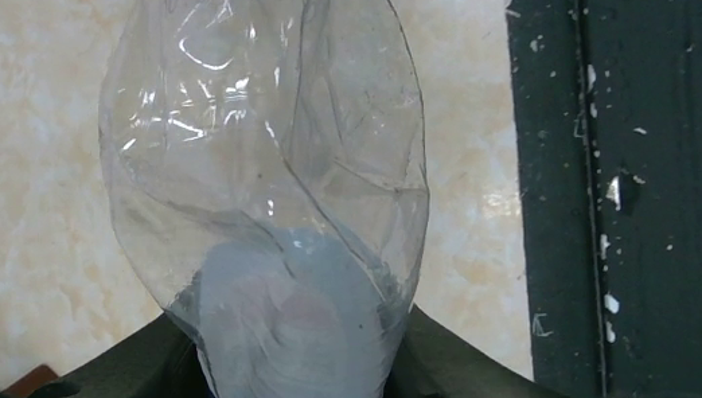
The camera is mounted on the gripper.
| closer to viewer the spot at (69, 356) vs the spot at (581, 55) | spot at (581, 55) |
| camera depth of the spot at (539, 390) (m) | 0.078 |
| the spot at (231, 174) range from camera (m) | 0.080 |
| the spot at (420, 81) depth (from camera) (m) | 0.348 |
